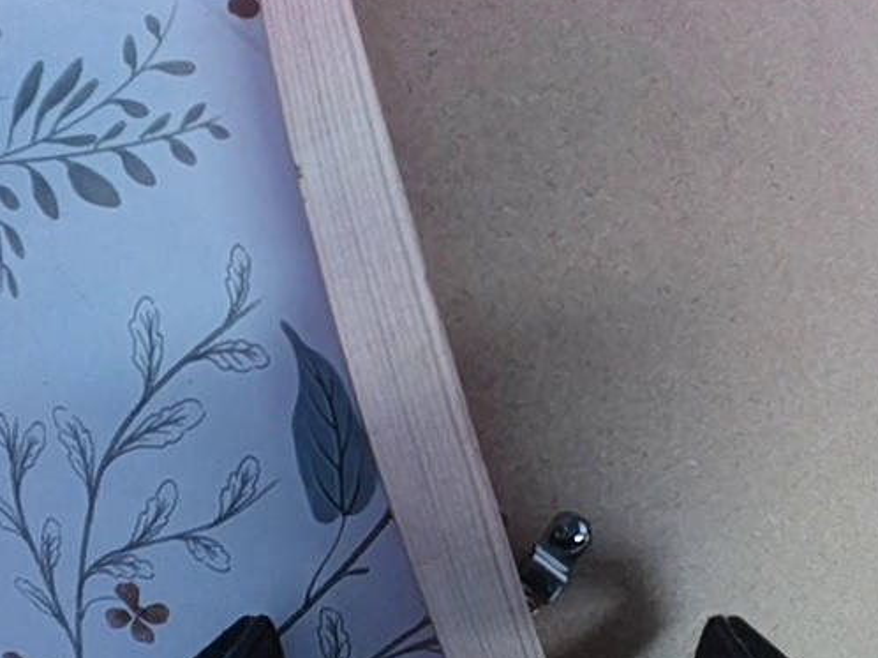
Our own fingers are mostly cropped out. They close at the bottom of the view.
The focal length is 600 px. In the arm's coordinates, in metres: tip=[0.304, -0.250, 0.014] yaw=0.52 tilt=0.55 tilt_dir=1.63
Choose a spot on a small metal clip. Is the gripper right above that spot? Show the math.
Small metal clip: at (550, 556)
Going straight down, the gripper lands at: (490, 654)
Gap right in the picture: about 0.012 m
Gap up in the picture: about 0.016 m
Picture right, in the arm's axes = (cos(yaw), sin(yaw)) = (cos(0.52), sin(0.52)) = (0.868, 0.497)
Picture up, in the arm's axes = (-sin(yaw), cos(yaw)) = (-0.497, 0.868)
Move = gap right * picture right + gap up * picture up = 0.012 * (0.868, 0.497) + 0.016 * (-0.497, 0.868) = (0.002, 0.020) m
New position = tip + move = (0.304, -0.250) + (0.002, 0.020) = (0.306, -0.230) m
Length of the move = sqrt(0.002^2 + 0.020^2) = 0.02010 m
Lined up (within 0.02 m)? 0.02010 >= 0.02, so no
